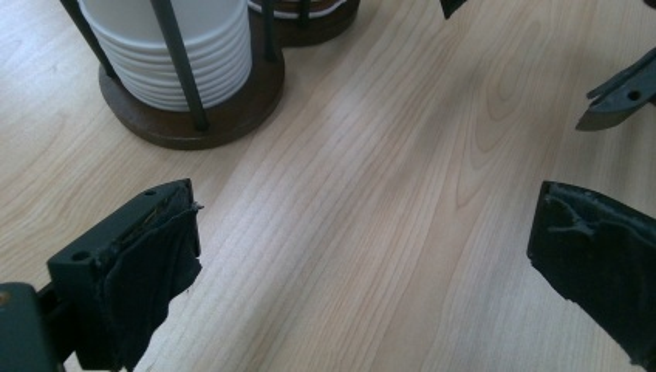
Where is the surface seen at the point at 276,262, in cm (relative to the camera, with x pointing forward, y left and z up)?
(16.8, 2.5, -3.9)

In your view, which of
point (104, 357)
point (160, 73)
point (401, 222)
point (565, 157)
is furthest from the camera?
point (565, 157)

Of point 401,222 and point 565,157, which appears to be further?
point 565,157

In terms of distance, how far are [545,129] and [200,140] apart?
0.23 m

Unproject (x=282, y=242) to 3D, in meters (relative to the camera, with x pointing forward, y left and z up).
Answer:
(0.173, 0.023, -0.030)

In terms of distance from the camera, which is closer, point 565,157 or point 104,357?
point 104,357

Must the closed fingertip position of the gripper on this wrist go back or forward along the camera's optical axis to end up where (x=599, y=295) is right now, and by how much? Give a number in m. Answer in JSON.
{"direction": "back", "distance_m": 0.051}

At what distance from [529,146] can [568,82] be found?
78 millimetres

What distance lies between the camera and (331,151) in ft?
0.66

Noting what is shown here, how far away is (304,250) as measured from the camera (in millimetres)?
172

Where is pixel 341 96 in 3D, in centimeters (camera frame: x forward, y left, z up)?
(22.0, -1.0, 5.8)

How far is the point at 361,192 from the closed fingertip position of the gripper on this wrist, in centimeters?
7.9

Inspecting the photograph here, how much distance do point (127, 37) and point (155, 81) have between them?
24 millimetres

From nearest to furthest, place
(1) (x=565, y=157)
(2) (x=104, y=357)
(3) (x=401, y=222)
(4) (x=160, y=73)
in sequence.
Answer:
1. (2) (x=104, y=357)
2. (4) (x=160, y=73)
3. (3) (x=401, y=222)
4. (1) (x=565, y=157)

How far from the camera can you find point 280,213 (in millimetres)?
180

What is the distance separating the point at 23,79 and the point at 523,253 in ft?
1.00

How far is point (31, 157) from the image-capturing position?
0.18 meters

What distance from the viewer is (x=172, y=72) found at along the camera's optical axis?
159 millimetres

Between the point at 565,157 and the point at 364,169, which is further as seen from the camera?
the point at 565,157

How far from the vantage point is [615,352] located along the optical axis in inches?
6.66

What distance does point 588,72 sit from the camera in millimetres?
260

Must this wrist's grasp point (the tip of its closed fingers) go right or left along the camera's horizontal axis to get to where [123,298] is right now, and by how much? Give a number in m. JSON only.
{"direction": "left", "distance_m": 0.049}

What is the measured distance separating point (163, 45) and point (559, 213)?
15.7cm

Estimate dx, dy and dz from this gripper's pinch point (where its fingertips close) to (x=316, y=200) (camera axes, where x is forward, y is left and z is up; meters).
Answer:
(0.073, 0.016, -0.002)

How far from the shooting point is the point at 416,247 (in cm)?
18.0

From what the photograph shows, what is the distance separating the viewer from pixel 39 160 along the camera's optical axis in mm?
176

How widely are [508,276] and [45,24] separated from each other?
0.32 meters
